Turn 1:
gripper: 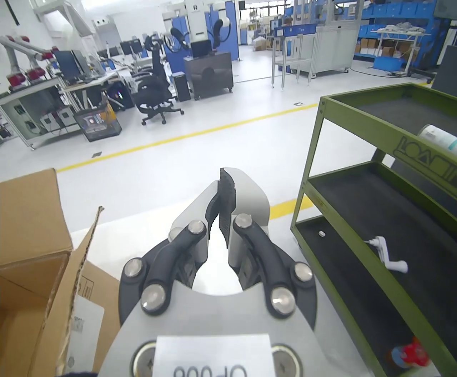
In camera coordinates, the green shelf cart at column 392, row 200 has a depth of 588 mm.
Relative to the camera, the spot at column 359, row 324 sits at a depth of 557 mm.
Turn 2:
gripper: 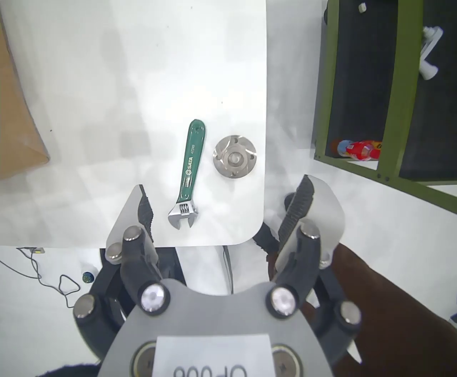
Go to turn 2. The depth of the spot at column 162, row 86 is 207 mm.
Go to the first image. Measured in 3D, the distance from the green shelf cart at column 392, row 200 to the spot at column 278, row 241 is 592 mm.
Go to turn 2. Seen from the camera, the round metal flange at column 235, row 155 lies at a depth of 217 mm.
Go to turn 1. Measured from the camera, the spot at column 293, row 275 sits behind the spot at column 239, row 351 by 22 mm.
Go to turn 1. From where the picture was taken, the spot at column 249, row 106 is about 2619 mm away.
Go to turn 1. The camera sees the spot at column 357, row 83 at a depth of 2784 mm.
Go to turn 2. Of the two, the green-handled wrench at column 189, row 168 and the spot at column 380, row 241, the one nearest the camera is the green-handled wrench at column 189, row 168.
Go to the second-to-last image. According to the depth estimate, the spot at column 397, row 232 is 504 mm from the camera.
